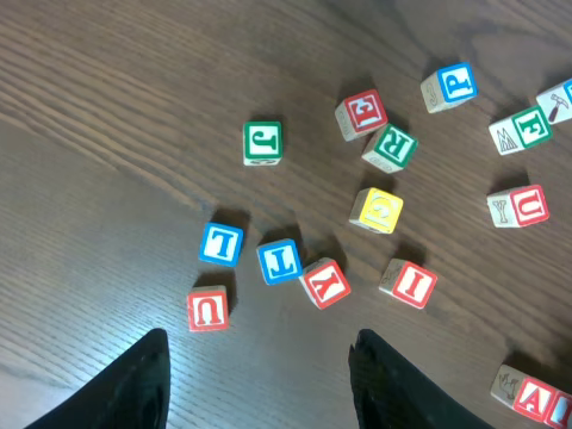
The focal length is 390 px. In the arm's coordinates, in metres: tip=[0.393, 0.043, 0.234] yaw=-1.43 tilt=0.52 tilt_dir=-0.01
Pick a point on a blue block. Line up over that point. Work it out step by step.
Blue block: pixel (224, 237)
Going straight down, the gripper lands at: (231, 269)
Gap right in the picture ~ -0.007 m
Gap up in the picture ~ 0.028 m
Picture right, in the arm's axes = (cos(yaw), sin(yaw)) = (cos(-1.43), sin(-1.43)) = (0.140, -0.990)
Picture up, in the arm's axes = (-sin(yaw), cos(yaw)) = (0.990, 0.140)
Move = gap right * picture right + gap up * picture up = -0.007 * (0.140, -0.990) + 0.028 * (0.990, 0.140) = (0.027, 0.011) m
Goal = tip + move = (0.393, 0.043) + (0.027, 0.011) = (0.420, 0.054) m
Length of the move = sqrt(0.027**2 + 0.011**2) = 0.029 m
Already lined up (within 0.02 m)? 0.029 >= 0.02, so no
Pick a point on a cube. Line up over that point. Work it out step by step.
Cube: pixel (389, 153)
Going straight down, the gripper lands at: (231, 269)
Gap right in the picture ~ 0.126 m
Gap up in the picture ~ 0.098 m
Picture right, in the arm's axes = (cos(yaw), sin(yaw)) = (cos(-1.43), sin(-1.43)) = (0.140, -0.990)
Picture up, in the arm's axes = (-sin(yaw), cos(yaw)) = (0.990, 0.140)
Move = gap right * picture right + gap up * picture up = 0.126 * (0.140, -0.990) + 0.098 * (0.990, 0.140) = (0.115, -0.111) m
Goal = tip + move = (0.393, 0.043) + (0.115, -0.111) = (0.508, -0.068) m
Length of the move = sqrt(0.115**2 + (-0.111)**2) = 0.160 m
Already lined up (within 0.02 m)? 0.160 >= 0.02, so no
